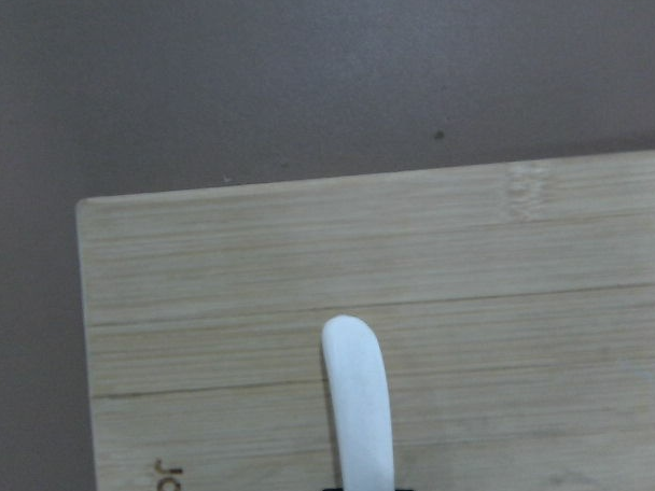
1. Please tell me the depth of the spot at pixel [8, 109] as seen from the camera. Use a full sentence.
Relative to the camera, the spot at pixel [8, 109] sits at a depth of 0.177 m.
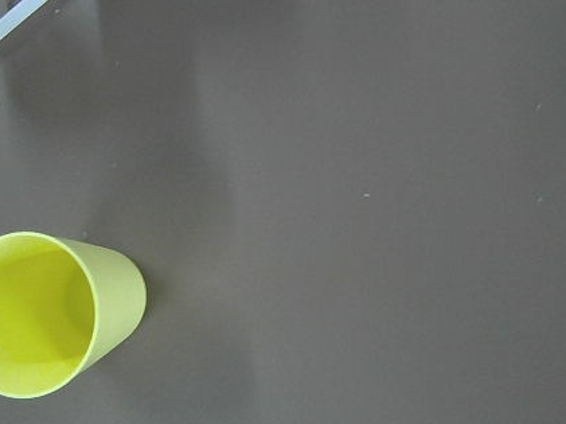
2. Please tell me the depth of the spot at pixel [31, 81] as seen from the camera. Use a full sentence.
Relative to the camera, the spot at pixel [31, 81] sits at a depth of 0.380 m.
